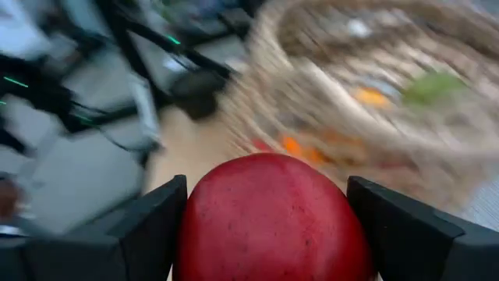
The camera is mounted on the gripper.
Q1. how much distance between gripper fingers and the green fruit at [433, 87]
Use cm. Say it as you would aloud.
A1. thirty-one centimetres

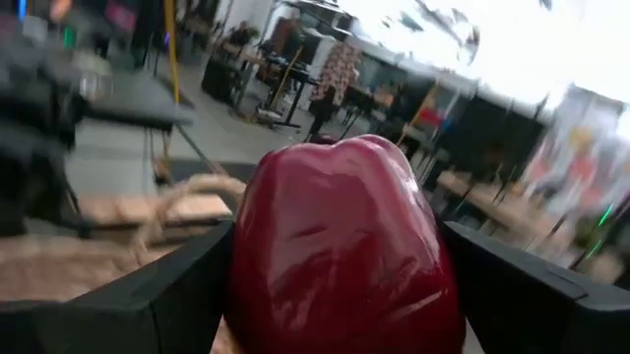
Q2. how much distance between gripper fingers and the basket at [55, 266]
Use cm. Say it as you would aloud.
A2. thirty-three centimetres

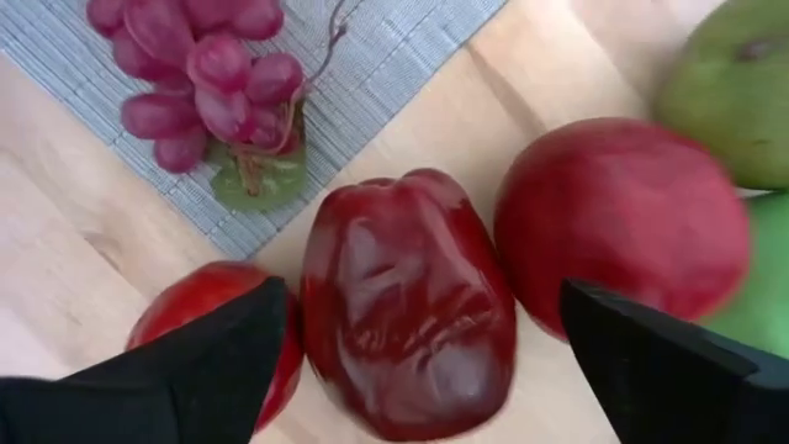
Q3. how much distance between gripper fingers and the green pear at [721, 104]
Use cm. Say it as you would aloud.
A3. fourteen centimetres

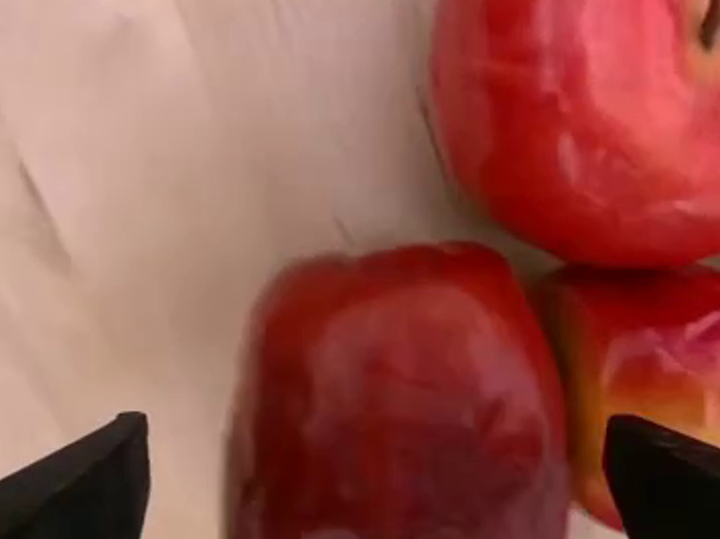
Q4. how much distance between gripper fingers and the red apple at [662, 102]
Use cm. Say it as you would aloud.
A4. seven centimetres

